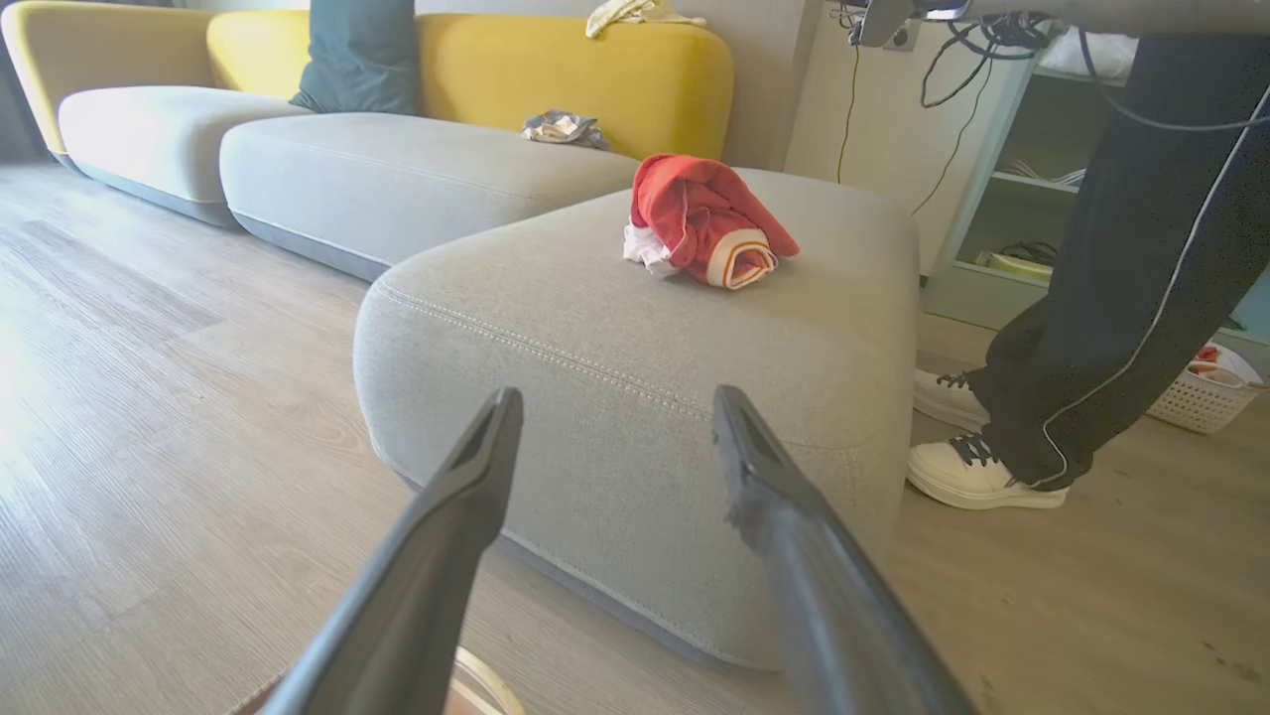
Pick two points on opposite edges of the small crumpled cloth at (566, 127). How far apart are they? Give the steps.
Actual size ≈ 19.3 cm
Opposite edges: (524, 122), (604, 133)
Size in the image = √((604 - 524)² + (133 - 122)²) = 81 px
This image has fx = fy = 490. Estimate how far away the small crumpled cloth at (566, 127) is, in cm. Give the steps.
Distance = focal length × actual size / size in the image = 490 × 19.3 / 81 = 116.8 cm
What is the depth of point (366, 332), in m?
0.508
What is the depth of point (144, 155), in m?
1.377
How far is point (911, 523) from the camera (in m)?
0.756
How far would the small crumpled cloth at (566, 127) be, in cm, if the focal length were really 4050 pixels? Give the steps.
Distance = focal length × actual size / size in the image = 4050 × 19.3 / 81 = 965.0 cm
